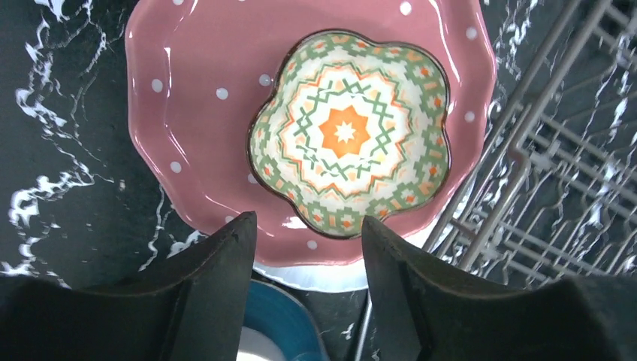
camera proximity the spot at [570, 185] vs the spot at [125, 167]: The spot at [125, 167].
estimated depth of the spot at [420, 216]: 19.4 cm.
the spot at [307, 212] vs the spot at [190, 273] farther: The spot at [307, 212].
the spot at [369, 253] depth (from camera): 12.8 cm.
